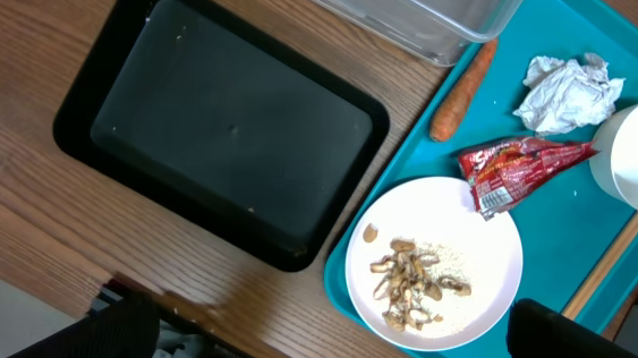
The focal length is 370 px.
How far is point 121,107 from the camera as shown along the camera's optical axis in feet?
1.224

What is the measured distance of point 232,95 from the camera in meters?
0.373

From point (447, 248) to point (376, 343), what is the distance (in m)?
0.132

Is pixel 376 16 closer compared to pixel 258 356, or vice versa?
pixel 376 16

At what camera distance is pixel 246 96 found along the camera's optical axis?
373 millimetres

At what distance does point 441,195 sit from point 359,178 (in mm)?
85

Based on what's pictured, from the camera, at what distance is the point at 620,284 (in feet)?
1.286

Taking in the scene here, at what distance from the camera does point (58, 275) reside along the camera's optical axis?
388 mm

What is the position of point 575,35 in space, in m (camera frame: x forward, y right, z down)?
(0.372, 0.268, -0.150)

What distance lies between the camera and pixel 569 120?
0.344 metres

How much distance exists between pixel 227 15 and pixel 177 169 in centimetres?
16.1

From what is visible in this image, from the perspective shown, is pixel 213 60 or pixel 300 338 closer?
pixel 213 60

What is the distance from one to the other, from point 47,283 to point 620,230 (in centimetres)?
62.1

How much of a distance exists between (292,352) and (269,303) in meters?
0.063

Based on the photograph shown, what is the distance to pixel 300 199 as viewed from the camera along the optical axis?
38.4cm

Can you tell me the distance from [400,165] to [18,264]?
0.406 m

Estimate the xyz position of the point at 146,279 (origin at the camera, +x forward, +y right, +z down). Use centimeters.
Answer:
(39.0, -18.0, 10.5)

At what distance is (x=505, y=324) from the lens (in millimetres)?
403

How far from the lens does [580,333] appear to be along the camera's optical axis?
2.73 inches

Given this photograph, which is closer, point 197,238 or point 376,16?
point 376,16

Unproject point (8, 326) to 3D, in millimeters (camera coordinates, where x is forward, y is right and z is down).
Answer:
(995, -821, 392)
